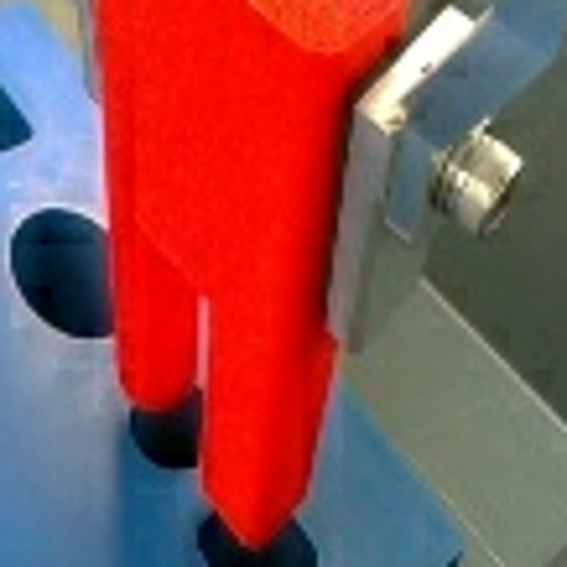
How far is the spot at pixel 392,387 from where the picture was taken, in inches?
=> 11.4
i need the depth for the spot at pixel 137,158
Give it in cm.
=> 13.5
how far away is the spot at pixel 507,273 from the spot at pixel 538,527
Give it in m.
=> 0.072
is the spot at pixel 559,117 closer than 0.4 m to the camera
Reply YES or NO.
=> YES
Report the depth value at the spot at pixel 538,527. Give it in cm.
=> 26.3
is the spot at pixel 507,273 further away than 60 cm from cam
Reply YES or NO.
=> NO
